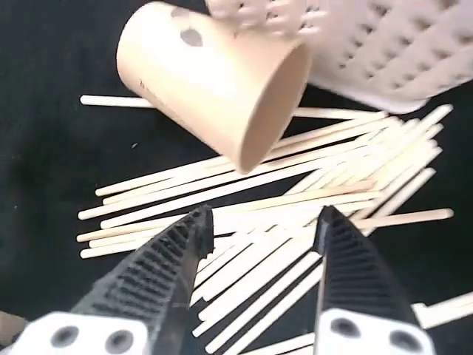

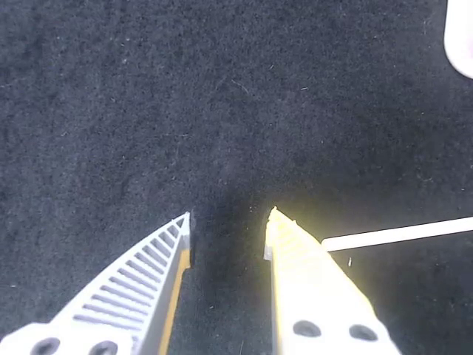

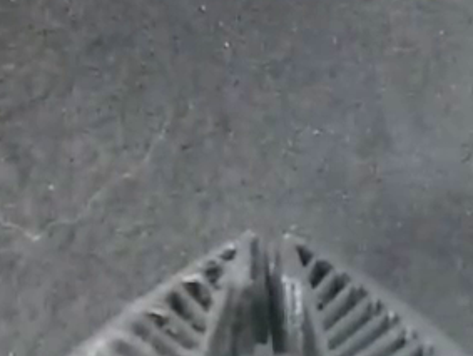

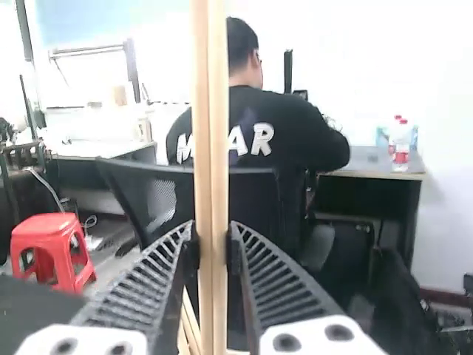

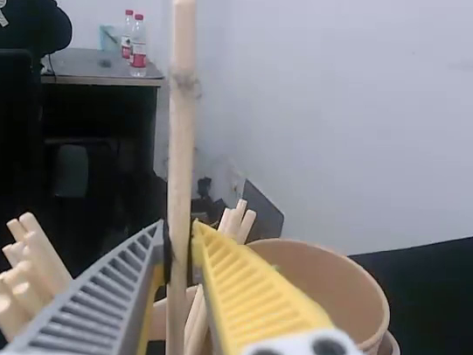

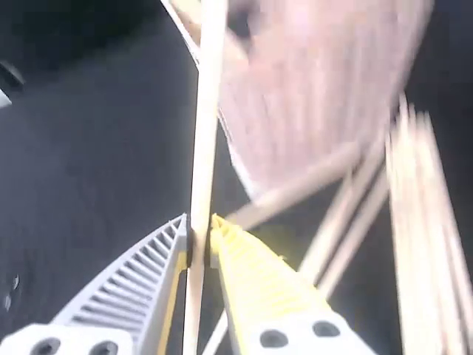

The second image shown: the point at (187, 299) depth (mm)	147
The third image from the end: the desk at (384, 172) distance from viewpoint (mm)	1195
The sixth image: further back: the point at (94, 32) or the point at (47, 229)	point at (94, 32)
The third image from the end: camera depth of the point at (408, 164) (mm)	1251
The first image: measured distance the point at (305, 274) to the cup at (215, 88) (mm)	131
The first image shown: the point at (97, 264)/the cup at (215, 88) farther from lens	point at (97, 264)
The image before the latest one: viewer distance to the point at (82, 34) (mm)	1647
